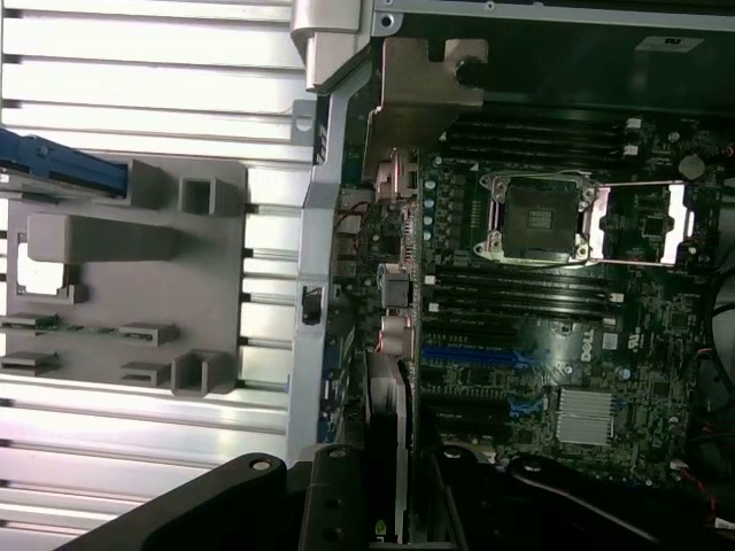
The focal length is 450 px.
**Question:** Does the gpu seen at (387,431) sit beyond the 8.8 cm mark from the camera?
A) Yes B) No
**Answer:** A

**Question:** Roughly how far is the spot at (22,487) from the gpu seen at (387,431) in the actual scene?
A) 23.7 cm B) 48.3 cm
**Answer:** B

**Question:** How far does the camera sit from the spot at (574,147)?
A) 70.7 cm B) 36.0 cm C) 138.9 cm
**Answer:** B

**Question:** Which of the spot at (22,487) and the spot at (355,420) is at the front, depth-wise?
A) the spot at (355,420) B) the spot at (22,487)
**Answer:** A

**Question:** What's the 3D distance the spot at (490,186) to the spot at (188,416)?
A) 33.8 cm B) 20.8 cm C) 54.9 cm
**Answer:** A

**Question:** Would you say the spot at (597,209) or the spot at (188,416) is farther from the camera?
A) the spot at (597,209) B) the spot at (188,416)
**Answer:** B

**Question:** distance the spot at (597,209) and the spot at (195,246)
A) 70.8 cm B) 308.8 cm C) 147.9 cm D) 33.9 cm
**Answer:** D

